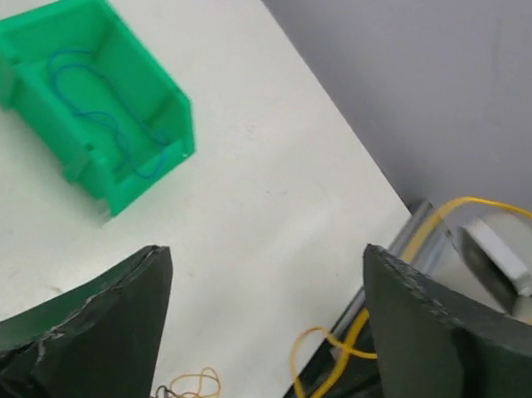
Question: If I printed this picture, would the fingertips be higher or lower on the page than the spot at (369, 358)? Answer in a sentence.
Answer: The fingertips are higher in the picture.

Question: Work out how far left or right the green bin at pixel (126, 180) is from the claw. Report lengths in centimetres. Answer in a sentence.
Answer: With respect to the gripper tips, the lateral displacement of the green bin at pixel (126, 180) is 13.1 cm to the left.

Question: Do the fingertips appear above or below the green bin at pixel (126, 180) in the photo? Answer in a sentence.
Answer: In the photo, the fingertips are below the green bin at pixel (126, 180).

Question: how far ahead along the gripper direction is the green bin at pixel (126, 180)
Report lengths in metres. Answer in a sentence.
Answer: Depth-wise, along the approach, the green bin at pixel (126, 180) lies in front of the fingers by 0.195 m.

